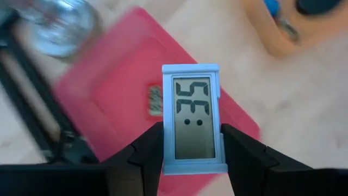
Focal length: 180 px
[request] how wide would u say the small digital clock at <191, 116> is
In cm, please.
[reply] 3.3
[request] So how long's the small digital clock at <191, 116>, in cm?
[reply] 6.4
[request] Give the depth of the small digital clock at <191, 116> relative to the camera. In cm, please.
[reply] 10.5
